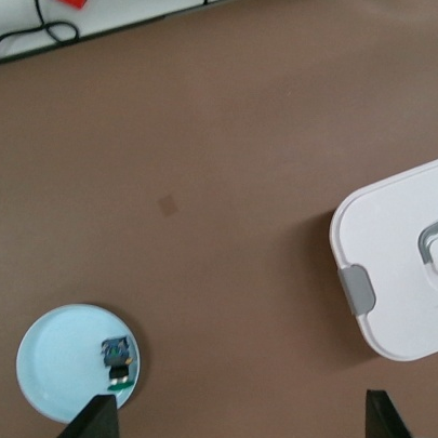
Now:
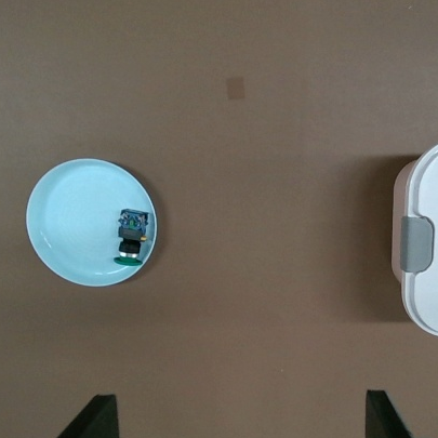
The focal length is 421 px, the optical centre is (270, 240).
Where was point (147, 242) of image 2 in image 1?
[133, 363]
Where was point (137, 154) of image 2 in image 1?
[101, 288]
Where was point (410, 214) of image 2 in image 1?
[342, 266]
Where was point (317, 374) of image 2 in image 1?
[327, 430]
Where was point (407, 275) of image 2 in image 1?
[360, 317]
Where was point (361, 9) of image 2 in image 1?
[250, 108]
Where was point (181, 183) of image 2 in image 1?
[147, 300]
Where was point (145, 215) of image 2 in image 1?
[124, 339]
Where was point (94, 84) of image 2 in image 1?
[47, 243]
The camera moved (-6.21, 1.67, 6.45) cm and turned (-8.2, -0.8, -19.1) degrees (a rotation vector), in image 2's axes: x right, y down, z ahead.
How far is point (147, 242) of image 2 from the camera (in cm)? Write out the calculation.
Same point in image 1: (133, 363)
Lens distortion: small
Without the rotation = (133, 363) rotated by (8.2, 0.8, 19.1) degrees = (120, 252)
Disparity in x = 120 - 147 = -27 px
Pixels from centre = 120 - 270 = -150 px
Depth = (focal length · move right - pixels from centre · move ahead) / disparity = (421 · (-6.21) - (-150) · 6.45) / (-27) = (-2614.41 - (-967.5)) / (-27) = -1646.91 / (-27) = 61.0 cm
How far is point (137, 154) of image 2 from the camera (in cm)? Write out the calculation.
Same point in image 1: (101, 288)
Lens distortion: small
Without the rotation = (101, 288) rotated by (8.2, 0.8, 19.1) degrees = (111, 172)
Disparity in x = 111 - 137 = -26 px
Pixels from centre = 111 - 270 = -159 px
Depth = (focal length · move right - pixels from centre · move ahead) / disparity = (421 · (-6.21) - (-159) · 6.45) / (-26) = (-2614.41 - (-1025.55)) / (-26) = -1588.86 / (-26) = 61.1 cm
